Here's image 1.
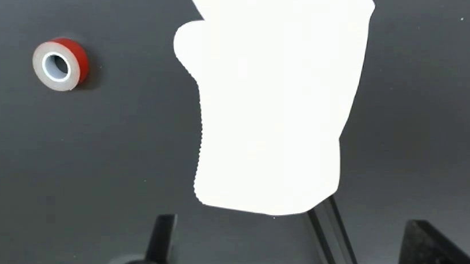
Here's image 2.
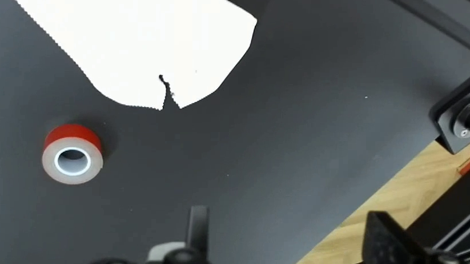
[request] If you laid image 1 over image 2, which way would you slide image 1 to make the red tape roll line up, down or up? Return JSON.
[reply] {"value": "down"}
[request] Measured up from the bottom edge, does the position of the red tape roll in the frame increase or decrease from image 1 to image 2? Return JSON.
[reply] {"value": "decrease"}
